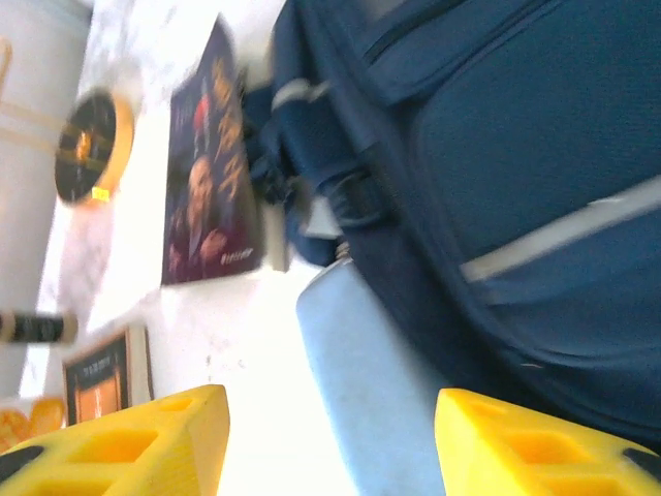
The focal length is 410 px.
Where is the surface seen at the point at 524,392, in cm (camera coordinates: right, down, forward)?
(8.6, 6.2, 17.8)

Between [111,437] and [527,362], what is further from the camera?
[527,362]

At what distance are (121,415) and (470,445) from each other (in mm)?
64

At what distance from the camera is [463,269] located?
18.3cm

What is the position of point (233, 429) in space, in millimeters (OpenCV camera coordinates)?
(-79, 146, 331)

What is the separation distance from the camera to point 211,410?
8.2cm

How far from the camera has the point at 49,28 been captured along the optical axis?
629 millimetres

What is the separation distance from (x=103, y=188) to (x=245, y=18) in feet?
0.849

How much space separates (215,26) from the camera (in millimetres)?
362

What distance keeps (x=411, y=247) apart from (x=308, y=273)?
11.6 cm

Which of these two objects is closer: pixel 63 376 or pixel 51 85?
pixel 63 376

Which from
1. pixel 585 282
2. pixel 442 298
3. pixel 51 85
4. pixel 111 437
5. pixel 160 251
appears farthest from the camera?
pixel 51 85

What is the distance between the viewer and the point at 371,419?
8.92 inches

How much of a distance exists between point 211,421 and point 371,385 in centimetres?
15.9

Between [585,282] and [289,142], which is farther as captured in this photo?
[289,142]

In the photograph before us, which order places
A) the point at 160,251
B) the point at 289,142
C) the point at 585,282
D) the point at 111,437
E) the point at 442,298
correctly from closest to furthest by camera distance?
the point at 111,437 < the point at 585,282 < the point at 442,298 < the point at 289,142 < the point at 160,251

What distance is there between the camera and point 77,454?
64mm

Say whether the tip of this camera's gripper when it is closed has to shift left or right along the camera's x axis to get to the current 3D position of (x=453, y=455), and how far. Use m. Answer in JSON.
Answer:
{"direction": "right", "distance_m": 0.024}

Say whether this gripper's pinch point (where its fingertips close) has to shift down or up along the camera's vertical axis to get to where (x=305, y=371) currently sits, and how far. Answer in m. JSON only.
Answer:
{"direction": "down", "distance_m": 0.053}

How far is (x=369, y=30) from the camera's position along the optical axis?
0.814ft

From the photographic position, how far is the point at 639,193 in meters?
0.145

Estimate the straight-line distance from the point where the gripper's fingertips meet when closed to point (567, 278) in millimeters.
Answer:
112

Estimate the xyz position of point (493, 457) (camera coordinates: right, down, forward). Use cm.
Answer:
(2.5, 3.2, 6.3)

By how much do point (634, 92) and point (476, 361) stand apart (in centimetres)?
12.8

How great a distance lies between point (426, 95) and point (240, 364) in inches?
9.80

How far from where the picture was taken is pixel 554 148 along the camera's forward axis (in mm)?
168

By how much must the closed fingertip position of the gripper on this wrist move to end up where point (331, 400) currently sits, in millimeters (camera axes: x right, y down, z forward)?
(0, 53, 150)
